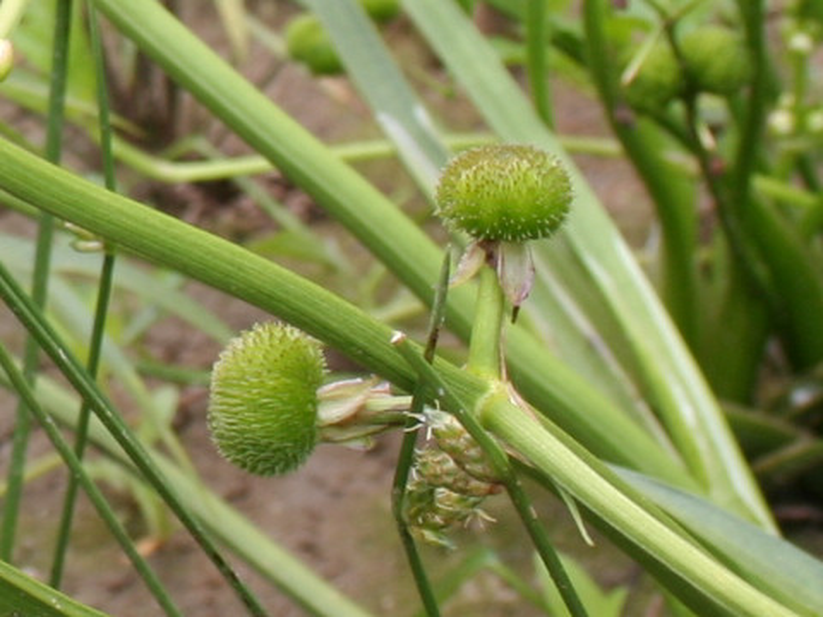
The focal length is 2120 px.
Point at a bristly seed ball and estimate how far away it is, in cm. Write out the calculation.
Location: (266, 398)
Endpoints: (256, 473), (278, 324)
Span in pixels = √((278 − 256)² + (473 − 324)²) = 151 px
Real span ≈ 1.4 cm
Distance from the camera = focal length × real span / span in pixels = 2120 × 1.4 / 151 = 19.7 cm
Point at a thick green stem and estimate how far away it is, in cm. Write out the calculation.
Location: (487, 328)
Endpoints: (484, 377), (489, 268)
Span in pixels = √((489 − 484)² + (377 − 268)²) = 109 px
Real span ≈ 1.0 cm
Distance from the camera = focal length × real span / span in pixels = 2120 × 1.0 / 109 = 19.4 cm
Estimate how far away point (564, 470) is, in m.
0.186
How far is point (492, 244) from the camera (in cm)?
20.5
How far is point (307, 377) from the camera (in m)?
0.201
